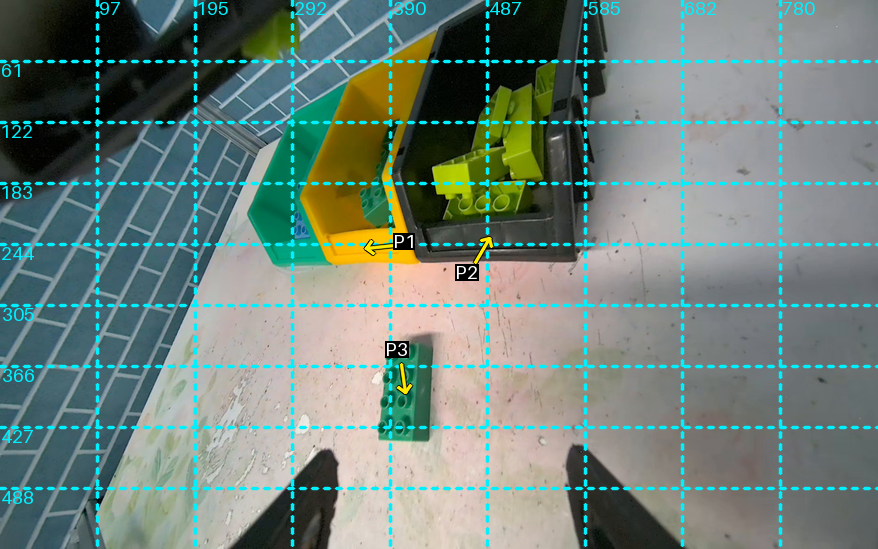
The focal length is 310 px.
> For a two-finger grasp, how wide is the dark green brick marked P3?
0.036m.
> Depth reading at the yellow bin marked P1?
0.282m.
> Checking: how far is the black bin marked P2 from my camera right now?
0.208m.
